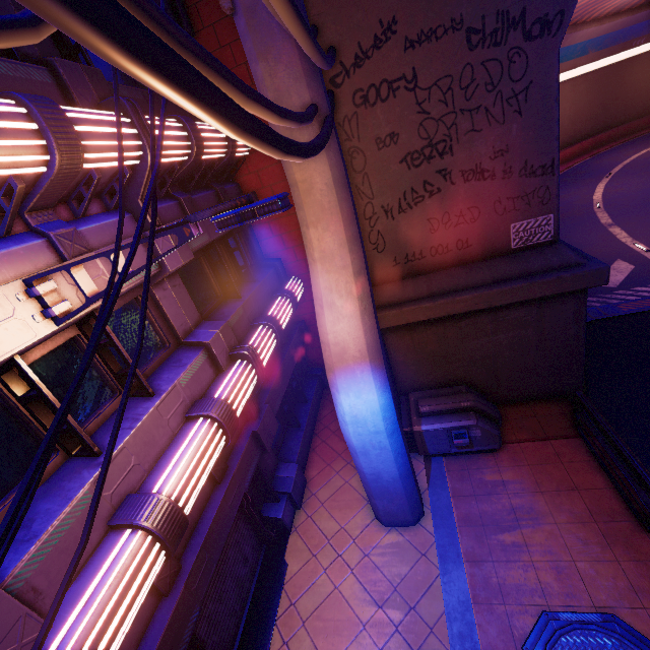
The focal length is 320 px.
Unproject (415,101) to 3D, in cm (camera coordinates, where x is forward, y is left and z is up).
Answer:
(687, -192, 473)

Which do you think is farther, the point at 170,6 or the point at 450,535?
the point at 170,6

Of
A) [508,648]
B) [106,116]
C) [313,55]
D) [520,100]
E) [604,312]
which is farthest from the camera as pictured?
[604,312]

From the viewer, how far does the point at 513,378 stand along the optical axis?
365 inches

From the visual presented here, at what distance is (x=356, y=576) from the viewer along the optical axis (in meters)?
6.98

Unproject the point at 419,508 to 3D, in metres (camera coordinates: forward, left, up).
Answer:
(7.47, -2.18, -4.21)

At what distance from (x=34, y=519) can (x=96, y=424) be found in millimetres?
1343

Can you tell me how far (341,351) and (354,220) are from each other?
263 cm

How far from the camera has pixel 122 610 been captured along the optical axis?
343 centimetres

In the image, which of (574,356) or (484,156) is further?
(574,356)

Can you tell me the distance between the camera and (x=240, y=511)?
7449 mm

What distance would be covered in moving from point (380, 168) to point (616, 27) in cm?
4321

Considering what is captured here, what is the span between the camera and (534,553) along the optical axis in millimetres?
6395

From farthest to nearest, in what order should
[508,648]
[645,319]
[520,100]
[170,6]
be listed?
[645,319], [170,6], [520,100], [508,648]

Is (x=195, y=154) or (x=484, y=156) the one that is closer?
(x=195, y=154)

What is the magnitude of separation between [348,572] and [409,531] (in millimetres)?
1606

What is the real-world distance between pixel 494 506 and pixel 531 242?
624 centimetres

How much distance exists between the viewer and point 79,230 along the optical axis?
4.76 m

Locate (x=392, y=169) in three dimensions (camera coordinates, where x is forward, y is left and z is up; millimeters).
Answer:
(7551, -1569, 3622)

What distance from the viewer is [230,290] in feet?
29.0

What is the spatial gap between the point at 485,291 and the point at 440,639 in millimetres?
6976

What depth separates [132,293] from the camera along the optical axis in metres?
5.75

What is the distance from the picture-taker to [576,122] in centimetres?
3541
